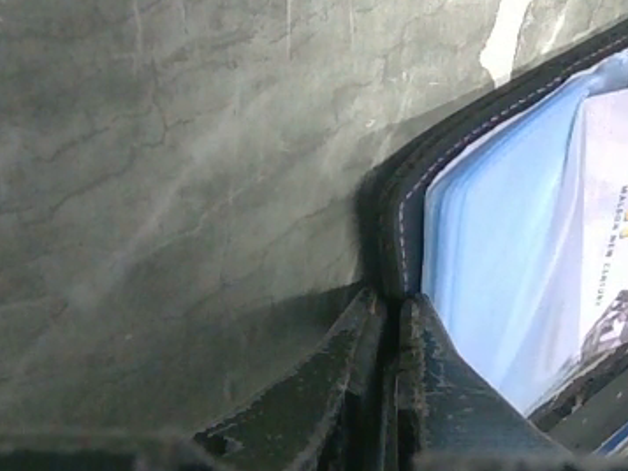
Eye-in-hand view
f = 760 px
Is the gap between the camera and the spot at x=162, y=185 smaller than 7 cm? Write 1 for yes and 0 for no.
0
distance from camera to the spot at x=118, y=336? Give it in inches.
4.7 in.
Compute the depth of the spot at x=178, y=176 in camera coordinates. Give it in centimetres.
11.2 cm.
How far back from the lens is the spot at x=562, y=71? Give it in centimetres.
15.4 cm.
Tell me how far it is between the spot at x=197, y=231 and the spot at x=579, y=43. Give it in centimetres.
9.5 cm.
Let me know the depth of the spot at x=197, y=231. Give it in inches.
4.7 in.
